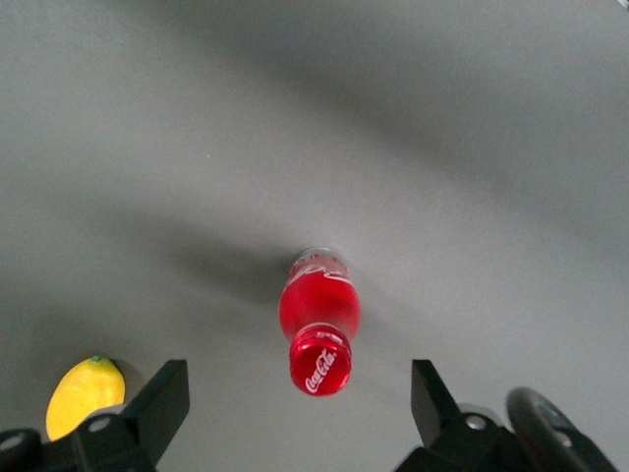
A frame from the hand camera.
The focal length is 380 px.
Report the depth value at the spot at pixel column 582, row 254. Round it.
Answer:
0.34 metres
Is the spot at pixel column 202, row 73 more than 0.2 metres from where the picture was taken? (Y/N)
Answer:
Y
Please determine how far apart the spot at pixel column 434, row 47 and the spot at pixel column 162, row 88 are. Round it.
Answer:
0.23 metres
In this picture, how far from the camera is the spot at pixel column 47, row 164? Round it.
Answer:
0.32 metres
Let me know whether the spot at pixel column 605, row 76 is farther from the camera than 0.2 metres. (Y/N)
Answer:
Y
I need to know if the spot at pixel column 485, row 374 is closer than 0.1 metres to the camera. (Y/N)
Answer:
N
